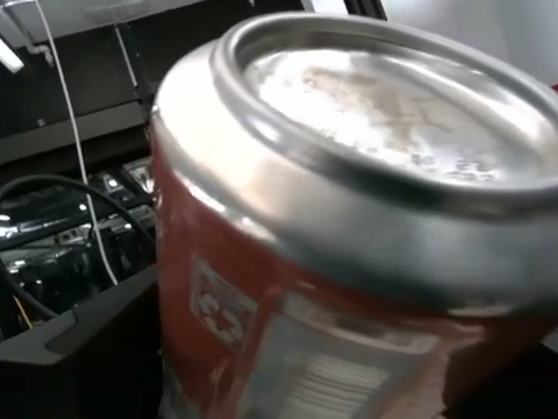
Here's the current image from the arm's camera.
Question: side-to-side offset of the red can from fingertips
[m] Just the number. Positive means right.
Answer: 0.009

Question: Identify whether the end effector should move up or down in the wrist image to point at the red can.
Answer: up

